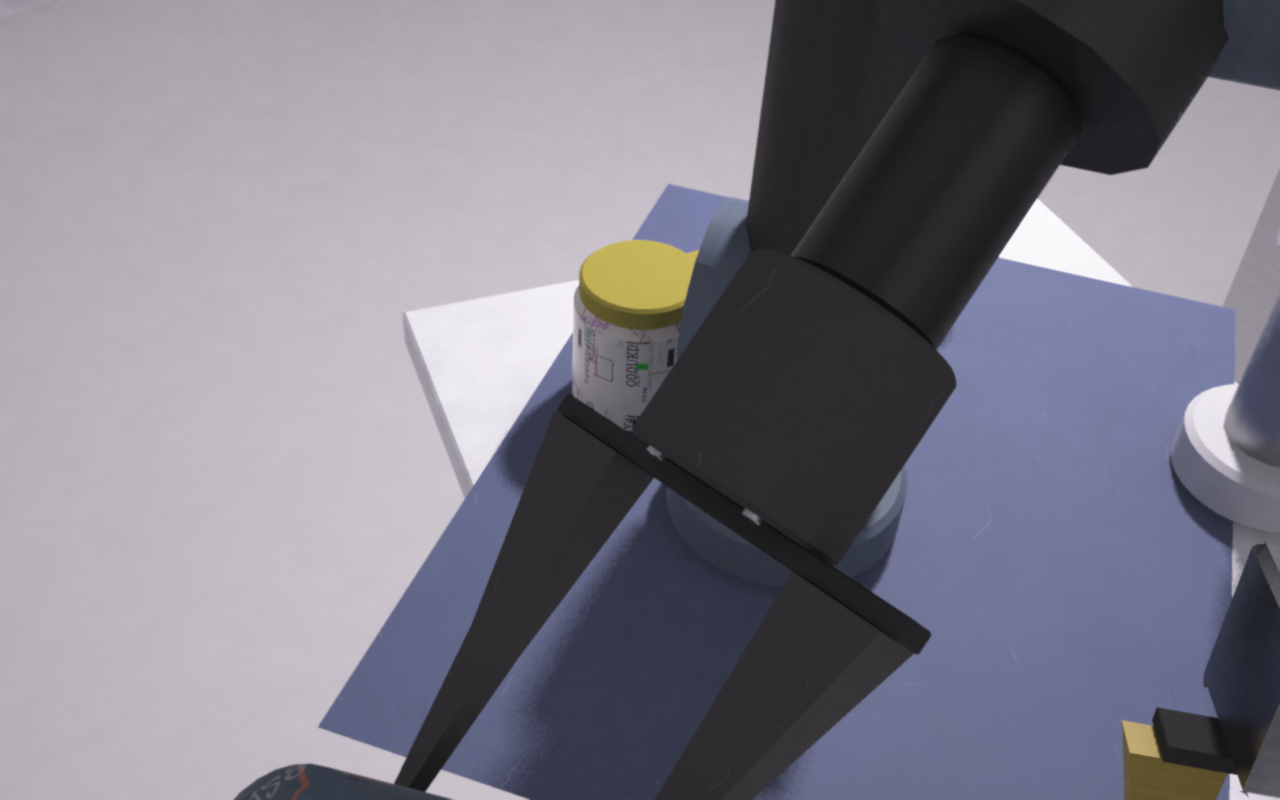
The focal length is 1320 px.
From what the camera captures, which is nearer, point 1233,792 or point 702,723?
point 702,723

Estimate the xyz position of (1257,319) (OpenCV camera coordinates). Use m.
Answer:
(0.563, -0.073, 1.205)

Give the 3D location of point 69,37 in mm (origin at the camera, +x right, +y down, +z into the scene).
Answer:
(-1303, -828, 3017)

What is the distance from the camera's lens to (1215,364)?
88.8 centimetres

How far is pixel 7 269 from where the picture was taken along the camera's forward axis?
7.684ft

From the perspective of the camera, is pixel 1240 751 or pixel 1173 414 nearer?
pixel 1240 751

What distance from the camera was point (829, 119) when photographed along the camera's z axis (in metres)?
0.576

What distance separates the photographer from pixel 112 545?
1863mm

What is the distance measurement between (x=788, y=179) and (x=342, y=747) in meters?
1.235

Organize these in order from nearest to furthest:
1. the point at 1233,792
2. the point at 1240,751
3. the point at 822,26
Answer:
1. the point at 1240,751
2. the point at 822,26
3. the point at 1233,792

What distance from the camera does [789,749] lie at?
0.951ft

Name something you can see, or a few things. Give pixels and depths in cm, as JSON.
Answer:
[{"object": "jar", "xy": [627, 325], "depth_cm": 75.7}]

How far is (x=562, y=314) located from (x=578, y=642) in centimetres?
28.2

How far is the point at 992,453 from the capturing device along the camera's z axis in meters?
0.812

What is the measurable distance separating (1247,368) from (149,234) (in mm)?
2117

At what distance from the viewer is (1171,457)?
31.86 inches

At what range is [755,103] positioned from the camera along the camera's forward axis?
291.6 centimetres

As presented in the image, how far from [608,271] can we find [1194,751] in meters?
0.471
